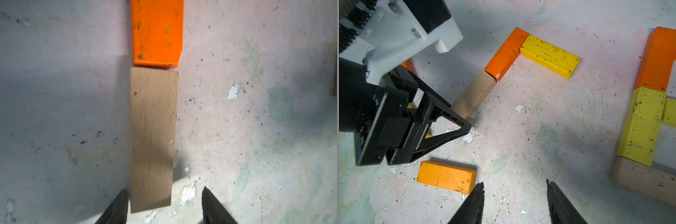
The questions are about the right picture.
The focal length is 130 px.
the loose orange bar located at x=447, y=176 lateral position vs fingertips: left by 9.7 centimetres
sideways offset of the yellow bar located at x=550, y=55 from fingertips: right by 5.6 centimetres
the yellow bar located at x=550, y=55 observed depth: 19.4 centimetres
